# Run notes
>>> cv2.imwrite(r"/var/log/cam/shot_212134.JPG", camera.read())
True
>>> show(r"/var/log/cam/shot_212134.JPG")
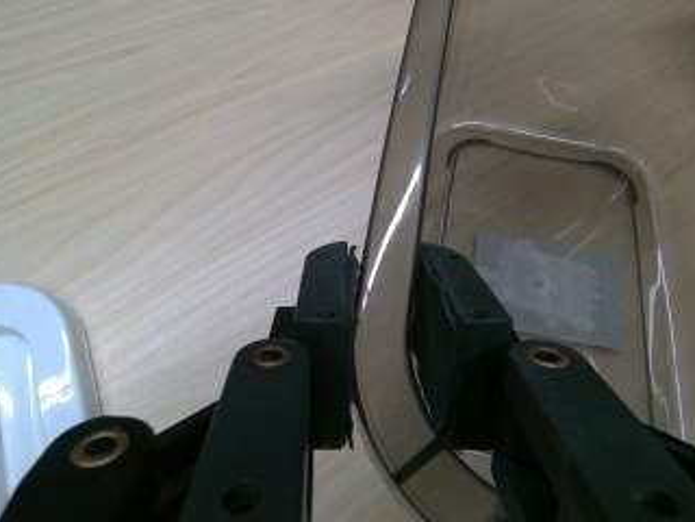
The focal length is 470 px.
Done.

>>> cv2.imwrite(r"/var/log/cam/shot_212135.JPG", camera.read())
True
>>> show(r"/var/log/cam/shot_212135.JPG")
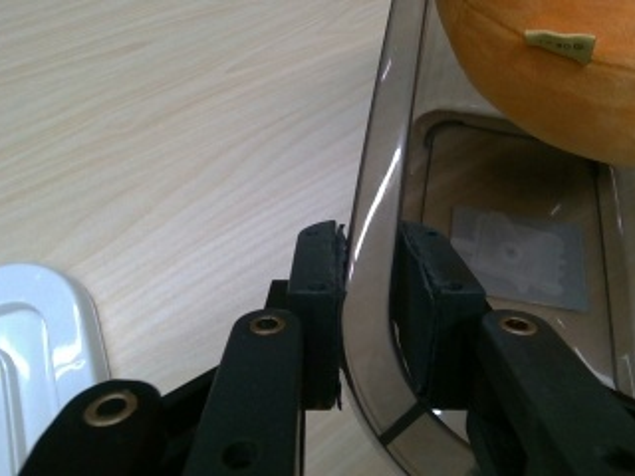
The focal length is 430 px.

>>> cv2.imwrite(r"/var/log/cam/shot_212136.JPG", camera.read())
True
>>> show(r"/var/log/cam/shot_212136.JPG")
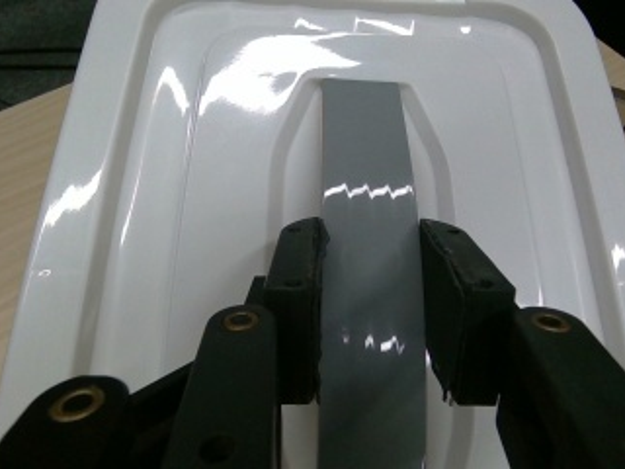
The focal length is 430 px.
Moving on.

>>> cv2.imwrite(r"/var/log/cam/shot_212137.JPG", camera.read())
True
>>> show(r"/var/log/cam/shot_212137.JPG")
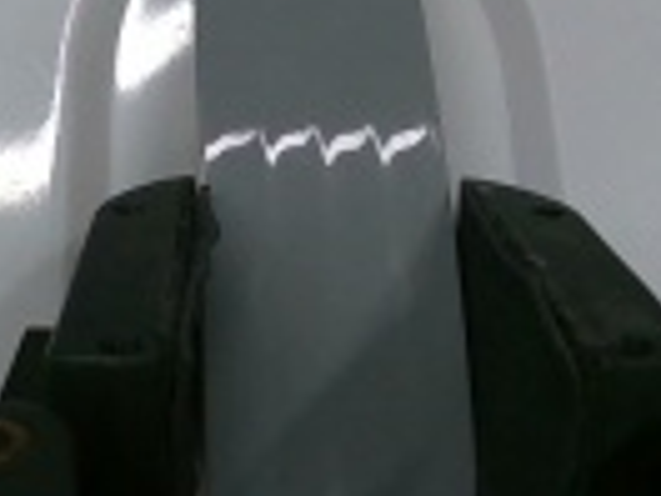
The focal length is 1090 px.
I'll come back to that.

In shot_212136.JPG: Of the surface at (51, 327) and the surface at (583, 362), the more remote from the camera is the surface at (51, 327).
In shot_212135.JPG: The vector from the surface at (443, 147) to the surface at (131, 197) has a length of 18.6 cm.
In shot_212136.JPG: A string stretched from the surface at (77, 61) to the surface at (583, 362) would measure 152.7 cm.
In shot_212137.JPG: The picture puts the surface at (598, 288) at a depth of 8.7 cm.
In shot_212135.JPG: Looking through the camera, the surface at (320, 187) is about 25.0 cm away.
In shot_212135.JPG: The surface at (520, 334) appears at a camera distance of 6.8 cm.
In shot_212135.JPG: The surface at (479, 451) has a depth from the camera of 6.9 cm.
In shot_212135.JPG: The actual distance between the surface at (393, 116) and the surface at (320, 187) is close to 16.3 cm.
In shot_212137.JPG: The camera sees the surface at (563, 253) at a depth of 9.3 cm.
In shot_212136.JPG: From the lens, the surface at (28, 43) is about 131.4 cm away.
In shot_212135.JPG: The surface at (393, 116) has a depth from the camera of 8.8 cm.
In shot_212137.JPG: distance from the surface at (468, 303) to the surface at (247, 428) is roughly 2.4 cm
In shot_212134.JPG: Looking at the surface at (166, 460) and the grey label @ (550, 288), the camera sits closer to the surface at (166, 460).
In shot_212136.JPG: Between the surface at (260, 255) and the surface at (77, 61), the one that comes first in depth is the surface at (260, 255).
